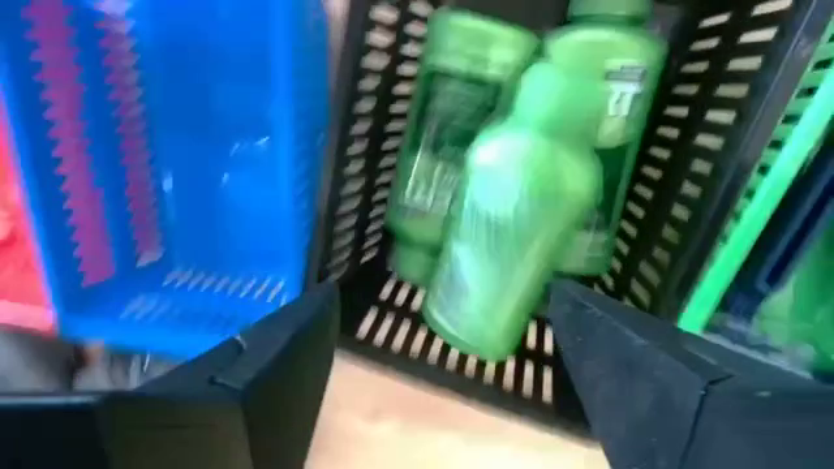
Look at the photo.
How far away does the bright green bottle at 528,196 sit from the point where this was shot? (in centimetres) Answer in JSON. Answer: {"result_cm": 12}
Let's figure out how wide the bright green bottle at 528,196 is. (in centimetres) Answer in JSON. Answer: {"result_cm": 4}
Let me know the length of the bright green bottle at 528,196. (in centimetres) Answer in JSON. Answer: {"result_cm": 9}
